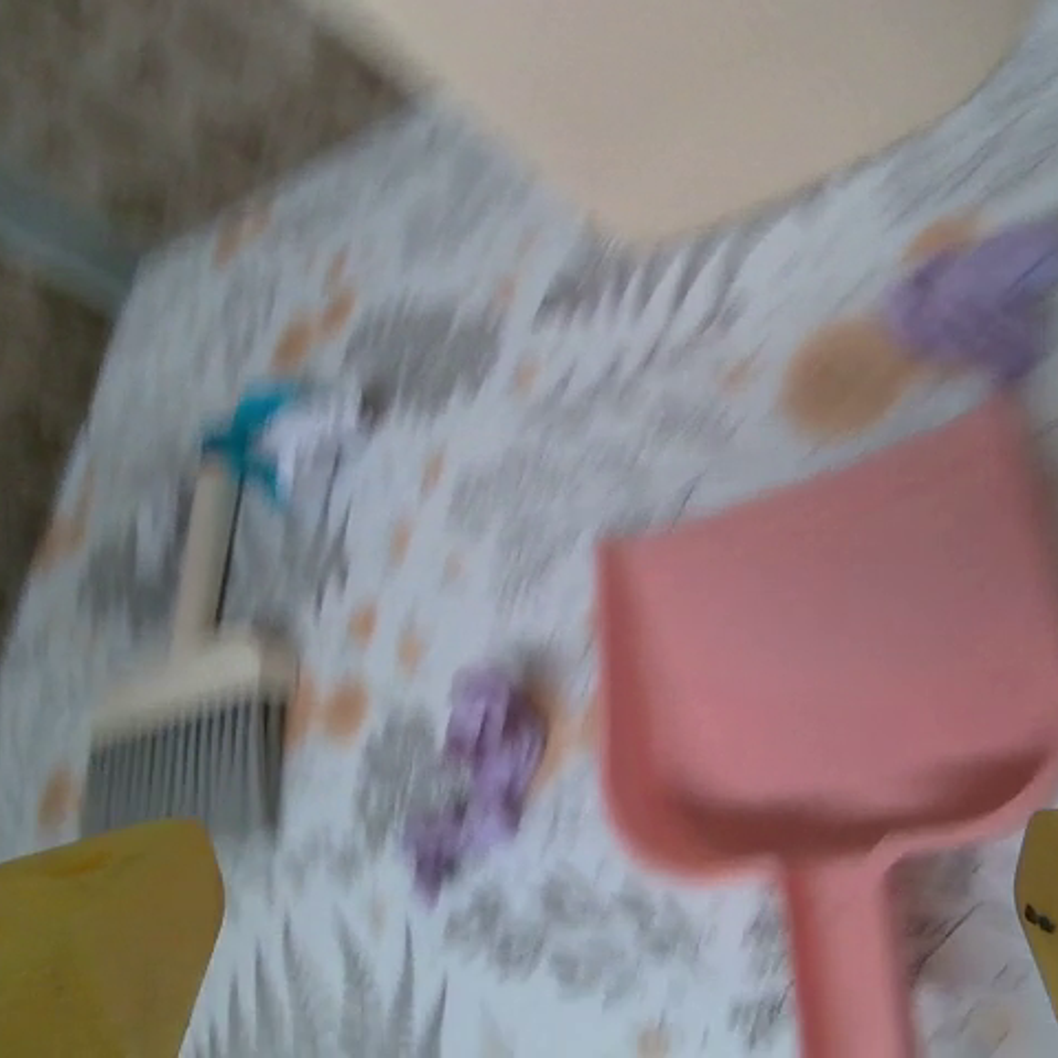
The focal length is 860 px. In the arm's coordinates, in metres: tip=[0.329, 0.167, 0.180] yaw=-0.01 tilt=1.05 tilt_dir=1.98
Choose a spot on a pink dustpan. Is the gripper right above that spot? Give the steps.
Pink dustpan: at (849, 664)
Where the gripper would land: (995, 914)
Gap right in the image ≈ -0.027 m
Gap up in the image ≈ 0.071 m
Image right, in the arm's axes = (cos(yaw), sin(yaw)) = (cos(-0.01), sin(-0.01)) = (1.000, -0.010)
Image up, in the arm's axes = (-sin(yaw), cos(yaw)) = (0.010, 1.000)
Move = gap right × image right + gap up × image up = -0.027 × (1.000, -0.010) + 0.071 × (0.010, 1.000) = (-0.026, 0.071) m
Goal = tip + move = (0.329, 0.167) + (-0.026, 0.071) = (0.303, 0.238) m
Distance to move = √((-0.026)² + 0.071²) = 0.076 m
Lined up (within 0.02 m)? 0.076 ≥ 0.02, so no
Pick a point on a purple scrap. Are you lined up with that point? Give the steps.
Purple scrap: at (474, 761)
Where the gripper would land: (995, 914)
Gap right in the image ≈ -0.153 m
Gap up in the image ≈ 0.054 m
Image right, in the arm's axes = (cos(yaw), sin(yaw)) = (cos(-0.01), sin(-0.01)) = (1.000, -0.010)
Image up, in the arm's axes = (-sin(yaw), cos(yaw)) = (0.010, 1.000)
Move = gap right × image right + gap up × image up = -0.153 × (1.000, -0.010) + 0.054 × (0.010, 1.000) = (-0.152, 0.056) m
Goal = tip + move = (0.329, 0.167) + (-0.152, 0.056) = (0.177, 0.223) m
Distance to move = √((-0.152)² + 0.056²) = 0.162 m
Lined up (within 0.02 m)? 0.162 ≥ 0.02, so no
